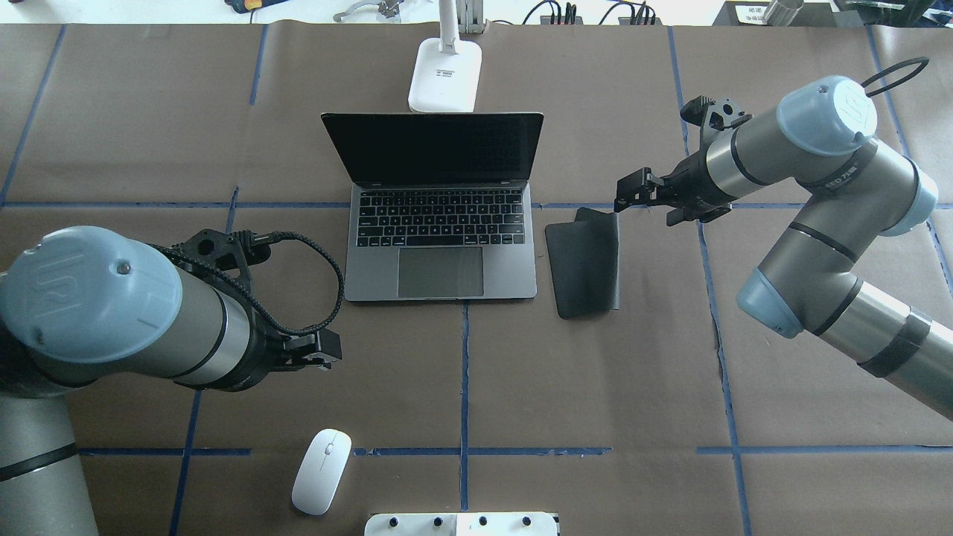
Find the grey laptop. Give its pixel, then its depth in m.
(440, 208), 0.890 m
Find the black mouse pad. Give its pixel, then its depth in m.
(584, 250), 0.862 m
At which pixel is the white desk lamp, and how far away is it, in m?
(444, 77), 0.966 m
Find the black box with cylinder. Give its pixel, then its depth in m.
(775, 12), 1.077 m
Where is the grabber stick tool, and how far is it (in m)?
(389, 8), 1.169 m
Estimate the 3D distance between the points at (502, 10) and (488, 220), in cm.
60.4
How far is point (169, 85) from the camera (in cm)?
98.1
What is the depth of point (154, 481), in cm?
73.6
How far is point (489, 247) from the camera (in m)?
0.858
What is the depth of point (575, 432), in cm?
76.6
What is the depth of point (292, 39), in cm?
101.8
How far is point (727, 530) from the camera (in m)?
0.723
